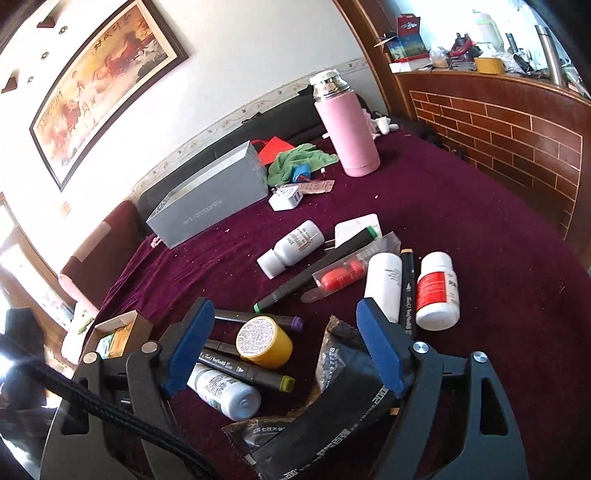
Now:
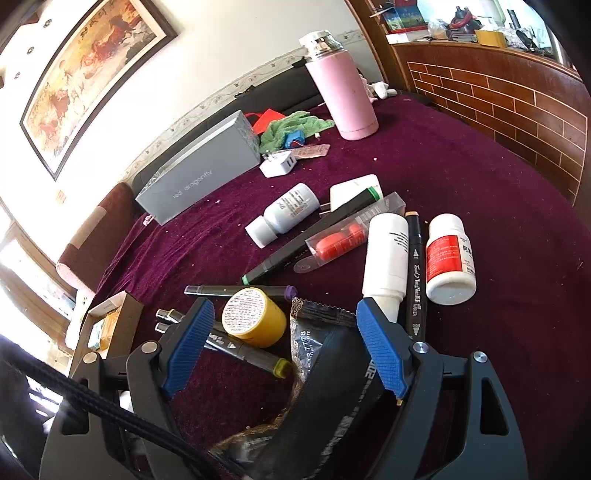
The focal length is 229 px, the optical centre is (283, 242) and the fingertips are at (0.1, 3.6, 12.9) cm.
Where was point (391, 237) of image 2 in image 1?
[386, 273]
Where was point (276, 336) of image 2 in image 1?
[283, 360]
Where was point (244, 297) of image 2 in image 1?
[256, 324]
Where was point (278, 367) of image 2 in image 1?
[283, 383]
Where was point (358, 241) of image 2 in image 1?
[358, 275]
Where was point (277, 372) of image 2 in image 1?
[283, 387]
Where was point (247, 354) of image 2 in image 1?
[255, 375]
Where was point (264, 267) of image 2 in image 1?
[274, 296]
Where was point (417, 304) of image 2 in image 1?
[408, 330]
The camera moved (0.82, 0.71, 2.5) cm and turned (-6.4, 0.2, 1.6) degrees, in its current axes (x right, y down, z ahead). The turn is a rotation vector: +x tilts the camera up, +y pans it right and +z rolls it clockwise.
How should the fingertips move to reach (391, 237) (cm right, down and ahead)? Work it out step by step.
Match in image 1: (386, 273)
Lens distortion: small
Corrected for the turn = (386, 273) rotated by (6.4, -0.2, -1.6) degrees = (385, 244)
Shift in y = 244 - 237 = 7 px, too small to triangulate
Estimated depth ~ 14.0 cm
Right of the camera ~ 7.2 cm
Down from the camera ~ -0.4 cm
From the fingertips = (right, down, depth) - fingertips = (7.2, -0.4, 14.0) - (0.1, 3.6, 12.9) = (7.1, -4.0, 1.1) cm
Between the fingers? no
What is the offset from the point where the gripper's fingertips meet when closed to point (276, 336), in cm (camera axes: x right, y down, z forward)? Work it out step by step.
Match in image 1: (283, 360)
Lens distortion: too large to triangulate
Estimated depth ~ 15.9 cm
Right of the camera ~ -0.6 cm
Down from the camera ~ 7.0 cm
From the fingertips = (right, down, depth) - fingertips = (-0.6, 7.0, 15.9) - (0.1, 3.6, 12.9) = (-0.7, 3.4, 3.0) cm
Between the fingers? no
